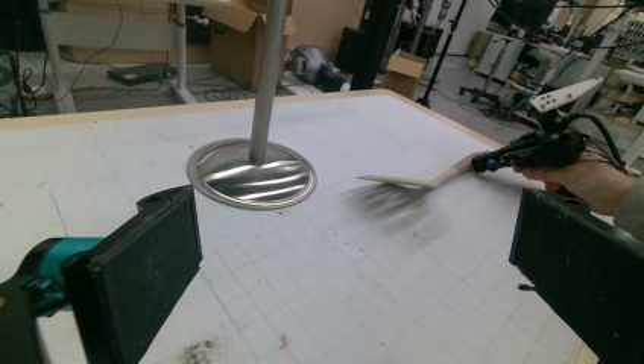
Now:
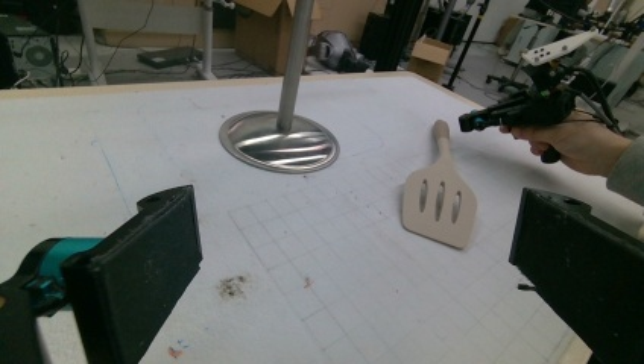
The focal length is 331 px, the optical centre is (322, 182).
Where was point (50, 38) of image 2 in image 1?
[10, 56]
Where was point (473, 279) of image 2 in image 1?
[461, 322]
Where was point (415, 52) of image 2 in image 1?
[390, 66]
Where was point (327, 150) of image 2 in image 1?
[303, 181]
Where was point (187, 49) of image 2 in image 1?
[160, 65]
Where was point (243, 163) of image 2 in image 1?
[213, 200]
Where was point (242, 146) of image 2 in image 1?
[211, 180]
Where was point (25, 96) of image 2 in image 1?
out of view
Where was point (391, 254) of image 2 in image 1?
[374, 298]
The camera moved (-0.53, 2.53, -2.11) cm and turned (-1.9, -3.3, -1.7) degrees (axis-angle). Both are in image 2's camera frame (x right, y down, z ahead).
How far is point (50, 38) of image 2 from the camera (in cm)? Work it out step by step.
Same point in image 1: (10, 56)
Lens distortion: small
Without the rotation = (10, 56) rotated by (1.9, 3.3, 1.7) degrees = (44, 41)
Parallax in x = 44 − 50 = -6 px, too small to triangulate
Estimated depth ≈ 131.2 cm
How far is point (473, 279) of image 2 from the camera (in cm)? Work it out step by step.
Same point in image 1: (461, 322)
Lens distortion: small
Without the rotation = (461, 322) rotated by (1.9, 3.3, 1.7) degrees = (478, 317)
Parallax in y = 317 − 279 = 38 px
Pixels from centre = 317 − 182 = 135 px
Depth = (focal length × move down − pixels from centre × move ahead) ÷ parallax = (331 × 2.53 − 135 × (-2.11)) ÷ 38 = (837.43 − (-284.85)) ÷ 38 = 1122.28 ÷ 38 = 29.5 cm
